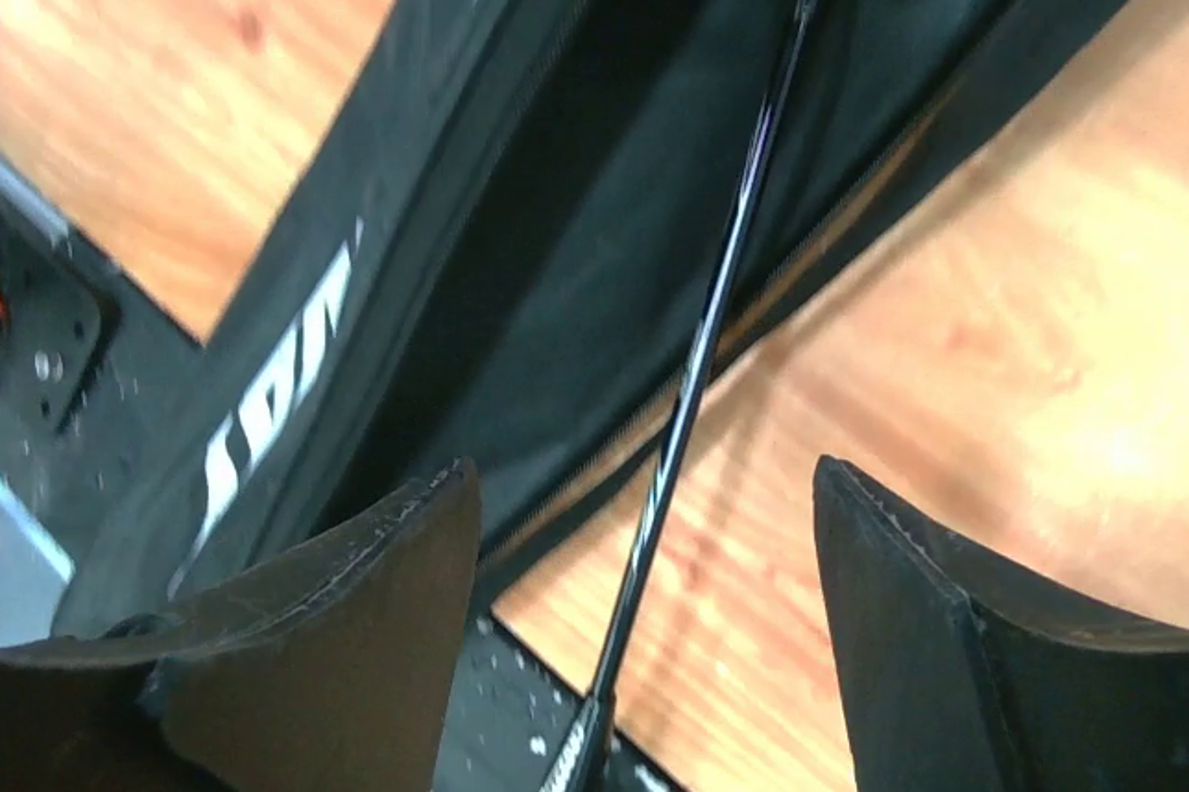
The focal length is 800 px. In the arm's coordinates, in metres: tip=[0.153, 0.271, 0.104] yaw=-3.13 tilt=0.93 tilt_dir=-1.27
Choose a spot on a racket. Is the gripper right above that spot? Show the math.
Racket: at (704, 346)
Where the gripper would land: (744, 435)
Offset right in the picture ≈ -0.003 m
Offset up in the picture ≈ 0.026 m
Picture right, in the arm's axes = (cos(yaw), sin(yaw)) = (cos(-3.13), sin(-3.13)) = (-1.000, -0.012)
Picture up, in the arm's axes = (-sin(yaw), cos(yaw)) = (0.012, -1.000)
Move = offset right * picture right + offset up * picture up = -0.003 * (-1.000, -0.012) + 0.026 * (0.012, -1.000) = (0.003, -0.026) m
Target = tip + move = (0.153, 0.271) + (0.003, -0.026) = (0.156, 0.245) m
Length of the move = sqrt(0.003^2 + (-0.026)^2) = 0.026 m
Lined up (within 0.02 m)? 0.026 >= 0.02, so no
